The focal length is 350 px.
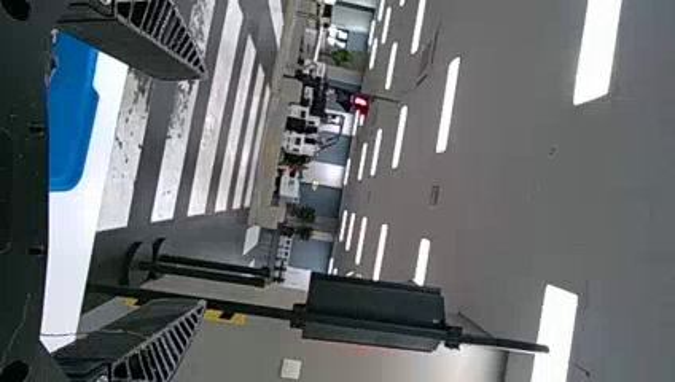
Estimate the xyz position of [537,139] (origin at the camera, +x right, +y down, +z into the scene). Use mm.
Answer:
(1486, -374, 2561)

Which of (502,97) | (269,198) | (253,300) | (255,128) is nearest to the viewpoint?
(253,300)

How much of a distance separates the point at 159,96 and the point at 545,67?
2.783 metres

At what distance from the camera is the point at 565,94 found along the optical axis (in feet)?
7.668

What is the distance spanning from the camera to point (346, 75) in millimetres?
10762

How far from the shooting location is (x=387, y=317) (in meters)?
1.698

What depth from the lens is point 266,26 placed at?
5.045 meters

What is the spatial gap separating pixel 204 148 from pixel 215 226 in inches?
47.44

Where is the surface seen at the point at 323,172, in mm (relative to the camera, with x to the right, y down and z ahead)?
(-480, -554, 11581)

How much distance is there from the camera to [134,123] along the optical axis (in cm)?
198.0

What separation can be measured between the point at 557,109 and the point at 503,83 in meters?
0.881

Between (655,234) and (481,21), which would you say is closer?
(655,234)

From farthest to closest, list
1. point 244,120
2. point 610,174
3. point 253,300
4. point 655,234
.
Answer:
point 244,120, point 253,300, point 610,174, point 655,234

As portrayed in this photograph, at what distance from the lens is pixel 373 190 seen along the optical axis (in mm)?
8500

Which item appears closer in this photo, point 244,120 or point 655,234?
point 655,234

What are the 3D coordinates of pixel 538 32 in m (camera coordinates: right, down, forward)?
(1.621, -1.269, 2.763)

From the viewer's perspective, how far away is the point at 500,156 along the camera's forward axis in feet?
9.869

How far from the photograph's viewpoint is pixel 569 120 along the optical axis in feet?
7.424

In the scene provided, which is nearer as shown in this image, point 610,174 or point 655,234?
point 655,234

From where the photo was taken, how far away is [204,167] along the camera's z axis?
11.020 feet

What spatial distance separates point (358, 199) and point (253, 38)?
652.4 cm

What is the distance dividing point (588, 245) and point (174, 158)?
280.9 centimetres

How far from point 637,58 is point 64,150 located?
98.23 inches
